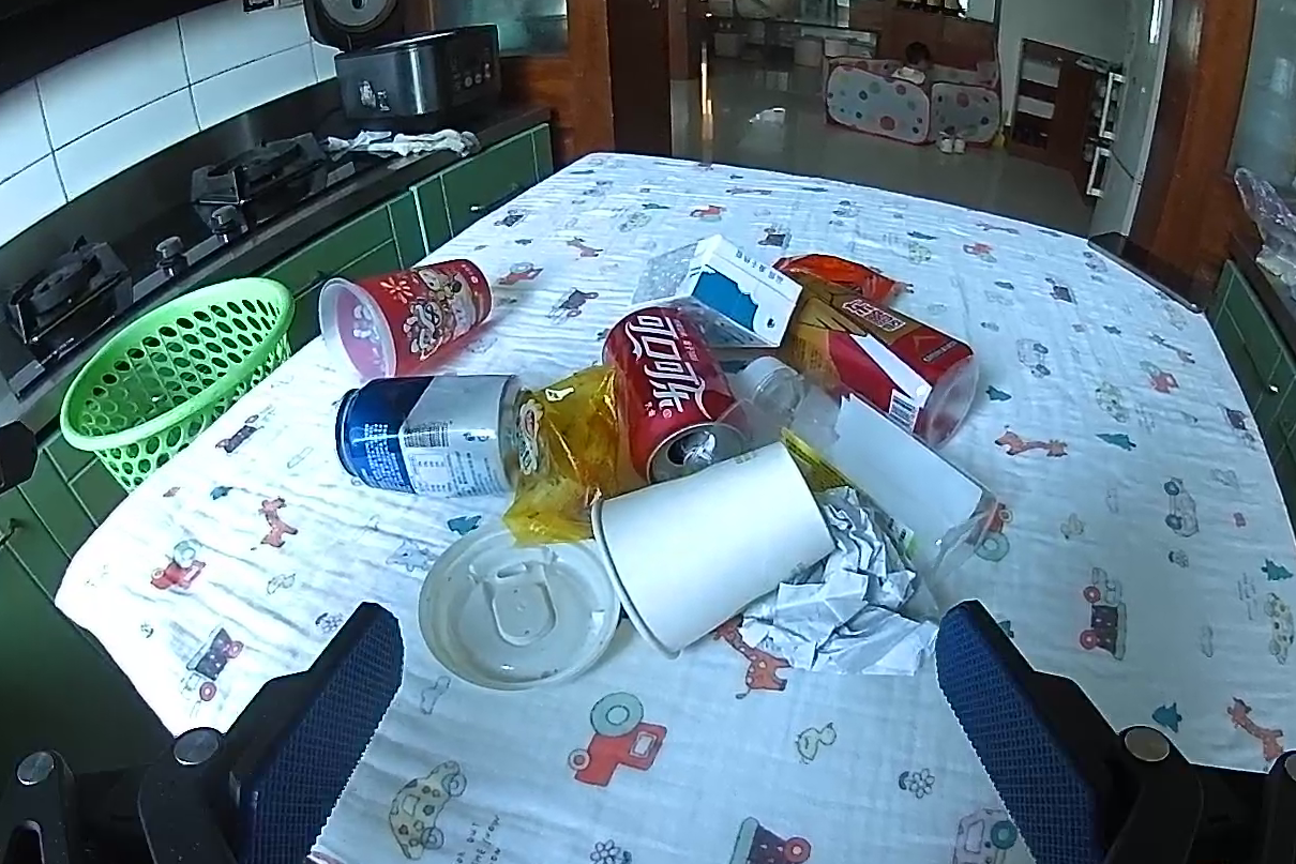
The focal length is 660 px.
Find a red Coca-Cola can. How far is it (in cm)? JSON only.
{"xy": [674, 393], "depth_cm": 32.7}
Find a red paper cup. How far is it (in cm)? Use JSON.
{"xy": [388, 326], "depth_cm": 40.8}
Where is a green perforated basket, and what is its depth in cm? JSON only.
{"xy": [185, 359], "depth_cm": 60.3}
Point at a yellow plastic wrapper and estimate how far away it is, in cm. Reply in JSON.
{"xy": [572, 436], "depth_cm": 32.3}
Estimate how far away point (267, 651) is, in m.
0.28
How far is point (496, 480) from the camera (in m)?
0.34
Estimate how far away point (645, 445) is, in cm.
32.5
